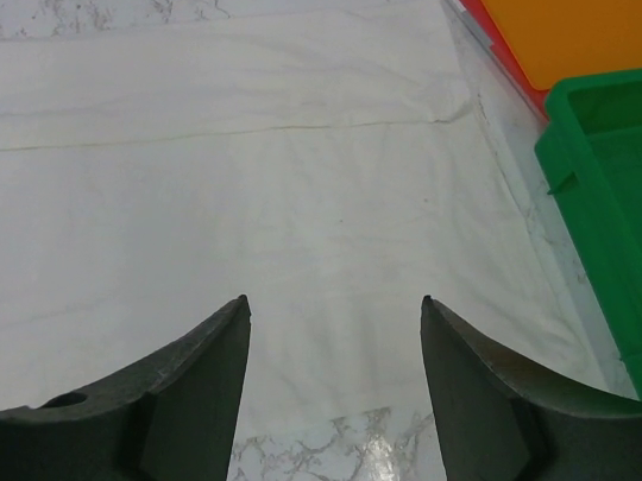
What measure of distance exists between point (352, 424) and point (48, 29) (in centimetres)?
39.6

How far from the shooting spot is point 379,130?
36.3cm

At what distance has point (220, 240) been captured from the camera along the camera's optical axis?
12.79 inches

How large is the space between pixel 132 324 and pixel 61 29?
0.875 ft

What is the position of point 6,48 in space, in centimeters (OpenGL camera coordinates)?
(-25.4, 15.6, -38.5)

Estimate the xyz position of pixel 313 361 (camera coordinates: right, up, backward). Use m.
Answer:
(-0.005, -0.077, -0.295)

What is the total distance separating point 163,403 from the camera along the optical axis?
79 mm

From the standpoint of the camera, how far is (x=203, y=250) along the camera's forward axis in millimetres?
322

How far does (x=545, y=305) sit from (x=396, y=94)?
7.84 inches

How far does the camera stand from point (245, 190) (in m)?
0.340

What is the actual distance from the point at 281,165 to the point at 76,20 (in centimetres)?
22.5

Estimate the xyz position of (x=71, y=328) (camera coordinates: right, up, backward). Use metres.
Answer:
(-0.158, -0.056, -0.300)

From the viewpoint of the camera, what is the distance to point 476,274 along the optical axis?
320 millimetres

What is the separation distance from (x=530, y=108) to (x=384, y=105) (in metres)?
0.122

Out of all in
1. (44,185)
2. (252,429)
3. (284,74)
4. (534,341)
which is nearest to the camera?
(252,429)

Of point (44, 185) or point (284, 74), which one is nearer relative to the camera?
point (44, 185)

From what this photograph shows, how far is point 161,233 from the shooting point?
12.82 inches

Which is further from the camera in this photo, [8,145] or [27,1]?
[27,1]

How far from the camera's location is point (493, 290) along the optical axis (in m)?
0.316

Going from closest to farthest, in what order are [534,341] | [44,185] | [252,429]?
[252,429] → [534,341] → [44,185]

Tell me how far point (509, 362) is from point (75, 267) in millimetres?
301

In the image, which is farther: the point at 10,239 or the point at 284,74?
the point at 284,74

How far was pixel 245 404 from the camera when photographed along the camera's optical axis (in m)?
0.285
